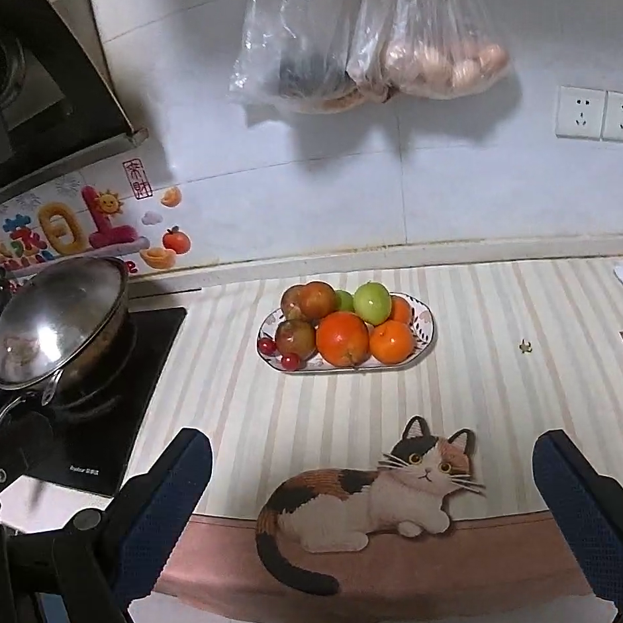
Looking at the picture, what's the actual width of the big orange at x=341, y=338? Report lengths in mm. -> 75 millimeters
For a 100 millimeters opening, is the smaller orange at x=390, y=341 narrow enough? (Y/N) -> Y
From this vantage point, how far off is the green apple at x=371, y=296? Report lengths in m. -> 0.573 meters
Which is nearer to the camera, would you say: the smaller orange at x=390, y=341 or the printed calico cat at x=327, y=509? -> the printed calico cat
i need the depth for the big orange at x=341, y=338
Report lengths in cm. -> 56.3 centimeters
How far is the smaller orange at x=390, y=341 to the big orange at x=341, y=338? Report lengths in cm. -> 6.7 centimeters
